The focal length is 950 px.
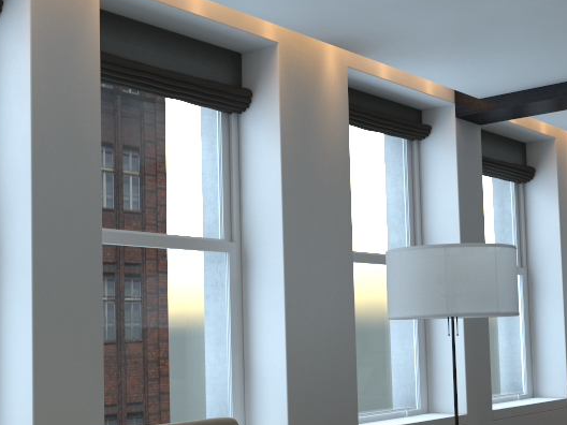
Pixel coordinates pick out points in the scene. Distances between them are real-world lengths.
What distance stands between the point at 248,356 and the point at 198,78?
1.64 m

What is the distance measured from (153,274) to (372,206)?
2.27 metres

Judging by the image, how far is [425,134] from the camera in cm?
735

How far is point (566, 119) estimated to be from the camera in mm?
7922

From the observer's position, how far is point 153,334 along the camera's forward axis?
5.09 m

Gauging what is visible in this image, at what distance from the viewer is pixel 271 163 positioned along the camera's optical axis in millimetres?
5609

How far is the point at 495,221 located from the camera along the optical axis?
8.42 metres

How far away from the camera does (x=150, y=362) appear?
5.05 m

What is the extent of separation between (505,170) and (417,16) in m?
3.34

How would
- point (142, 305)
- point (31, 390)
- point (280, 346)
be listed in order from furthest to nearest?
point (280, 346), point (142, 305), point (31, 390)

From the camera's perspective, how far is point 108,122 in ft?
16.6

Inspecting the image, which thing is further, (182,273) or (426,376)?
(426,376)

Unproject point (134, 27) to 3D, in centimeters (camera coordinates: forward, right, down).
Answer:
(516, -80, -99)

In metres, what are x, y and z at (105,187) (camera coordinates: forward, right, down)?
(4.99, -0.93, -0.13)

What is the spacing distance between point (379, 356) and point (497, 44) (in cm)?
231

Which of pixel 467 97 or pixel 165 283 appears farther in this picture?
pixel 467 97

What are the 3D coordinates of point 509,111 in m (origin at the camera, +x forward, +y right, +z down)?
(7.10, 1.66, -0.74)

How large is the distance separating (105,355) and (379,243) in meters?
2.72

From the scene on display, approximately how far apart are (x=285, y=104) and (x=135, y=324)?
1.60 metres

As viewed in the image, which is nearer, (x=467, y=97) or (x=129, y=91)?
(x=129, y=91)

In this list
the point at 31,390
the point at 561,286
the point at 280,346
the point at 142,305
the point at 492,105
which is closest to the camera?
the point at 31,390

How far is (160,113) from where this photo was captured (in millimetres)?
5361

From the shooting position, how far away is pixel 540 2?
511 cm
